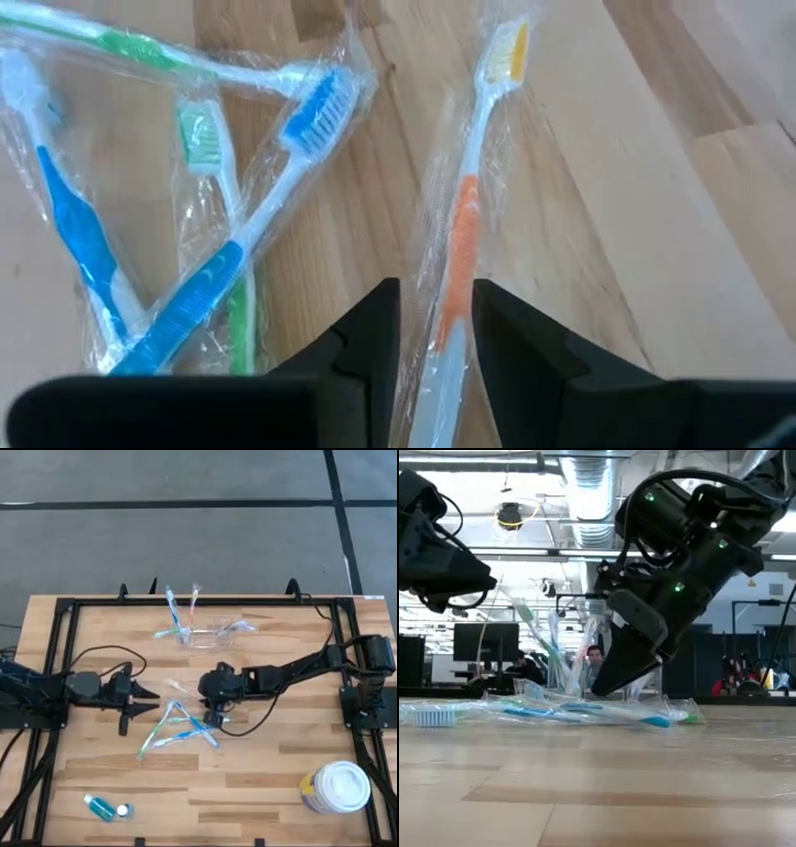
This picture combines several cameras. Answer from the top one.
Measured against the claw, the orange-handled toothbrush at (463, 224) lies right.
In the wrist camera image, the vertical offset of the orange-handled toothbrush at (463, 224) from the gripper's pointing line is 0.7 cm up.
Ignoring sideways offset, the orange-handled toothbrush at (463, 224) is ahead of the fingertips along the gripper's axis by 3.6 cm.
